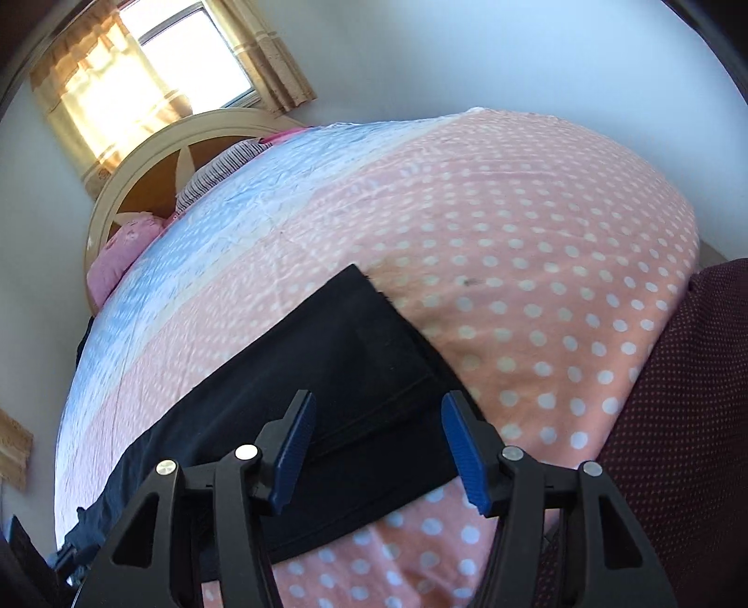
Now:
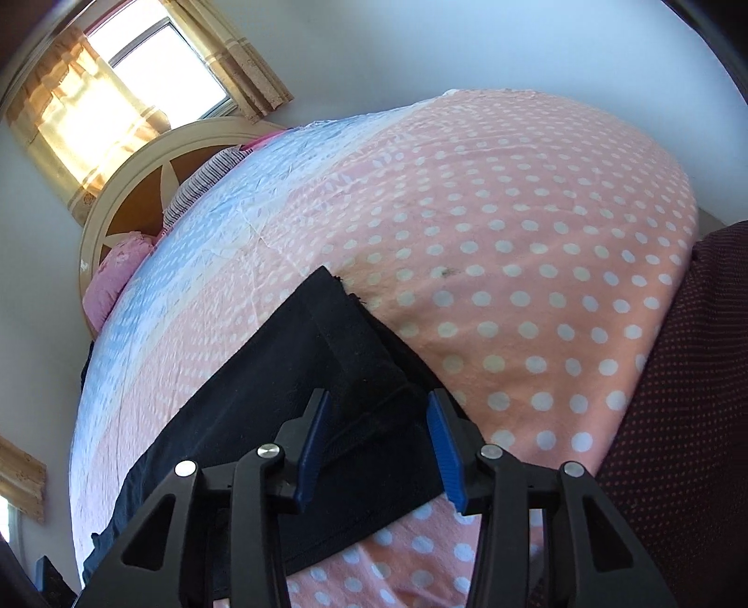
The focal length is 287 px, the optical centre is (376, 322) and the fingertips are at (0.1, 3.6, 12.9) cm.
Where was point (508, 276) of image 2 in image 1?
[523, 289]
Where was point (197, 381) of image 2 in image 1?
[212, 363]
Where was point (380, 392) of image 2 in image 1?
[406, 383]
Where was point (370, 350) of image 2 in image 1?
[398, 342]
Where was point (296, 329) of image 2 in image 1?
[325, 320]
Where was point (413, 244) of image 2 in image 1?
[439, 253]
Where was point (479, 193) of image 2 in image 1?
[501, 213]
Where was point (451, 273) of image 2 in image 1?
[472, 283]
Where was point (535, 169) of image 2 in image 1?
[552, 195]
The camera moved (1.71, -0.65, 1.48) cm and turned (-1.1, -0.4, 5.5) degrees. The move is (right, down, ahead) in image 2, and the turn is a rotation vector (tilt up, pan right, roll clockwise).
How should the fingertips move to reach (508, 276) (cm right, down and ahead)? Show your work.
Match in image 1: (523, 289)
Lens distortion: too large to triangulate
Depth by eye: about 14.5 cm
Right of the camera: about 7.3 cm
Down from the camera: about -2.5 cm
Offset = (right, down, depth) - fingertips = (7.3, -2.5, 14.5) - (0.1, 3.6, 12.9) = (7.2, -6.1, 1.6) cm
Between the fingers? no
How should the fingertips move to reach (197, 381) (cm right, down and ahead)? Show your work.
Match in image 1: (212, 363)
Lens distortion: too large to triangulate
Depth by eye: about 22.8 cm
Right of the camera: about -16.9 cm
Down from the camera: about 5.6 cm
Offset = (right, down, depth) - fingertips = (-16.9, 5.6, 22.8) - (0.1, 3.6, 12.9) = (-17.0, 2.0, 9.9) cm
Between the fingers? no
